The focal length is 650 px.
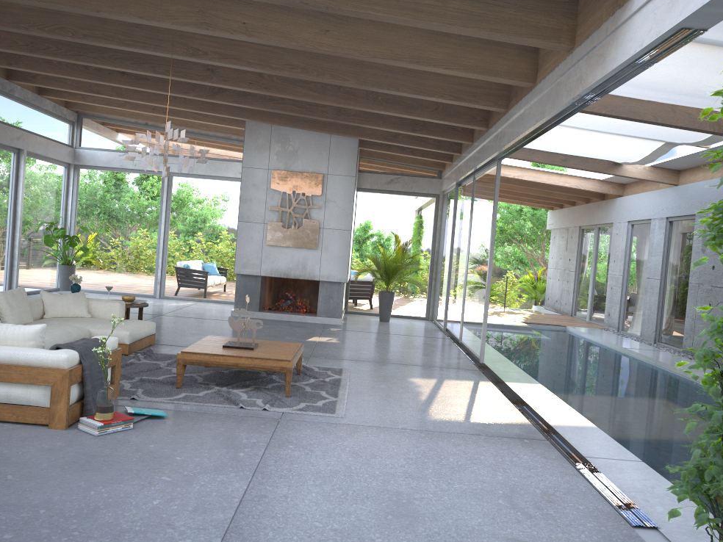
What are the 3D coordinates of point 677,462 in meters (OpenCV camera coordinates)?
(2.48, 1.50, 5.11)

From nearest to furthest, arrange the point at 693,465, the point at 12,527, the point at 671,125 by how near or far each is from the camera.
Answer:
1. the point at 693,465
2. the point at 12,527
3. the point at 671,125

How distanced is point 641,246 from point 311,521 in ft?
40.5

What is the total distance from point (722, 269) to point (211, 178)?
32.0ft

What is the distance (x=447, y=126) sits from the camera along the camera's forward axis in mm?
9841

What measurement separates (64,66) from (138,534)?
874cm

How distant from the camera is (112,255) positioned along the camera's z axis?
545 inches

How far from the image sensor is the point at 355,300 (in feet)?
45.5

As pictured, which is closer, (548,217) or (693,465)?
(693,465)

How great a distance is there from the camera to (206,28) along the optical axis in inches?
249

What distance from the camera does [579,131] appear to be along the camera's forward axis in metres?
10.4

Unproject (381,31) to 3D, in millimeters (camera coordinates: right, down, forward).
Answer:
(196, -2319, 6315)

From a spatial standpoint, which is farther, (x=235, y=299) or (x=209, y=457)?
(x=235, y=299)

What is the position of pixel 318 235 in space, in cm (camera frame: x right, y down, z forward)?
(-77, -64, 1169)

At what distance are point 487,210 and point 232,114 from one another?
15.5 ft

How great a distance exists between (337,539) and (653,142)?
9345mm

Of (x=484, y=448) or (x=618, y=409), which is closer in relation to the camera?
(x=484, y=448)

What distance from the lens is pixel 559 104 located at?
217 inches

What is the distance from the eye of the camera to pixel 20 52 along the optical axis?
342 inches

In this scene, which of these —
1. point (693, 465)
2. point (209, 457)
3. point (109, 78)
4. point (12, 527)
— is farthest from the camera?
point (109, 78)

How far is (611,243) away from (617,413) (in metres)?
9.45

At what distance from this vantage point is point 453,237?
39.2 feet

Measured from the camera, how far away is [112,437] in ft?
14.5
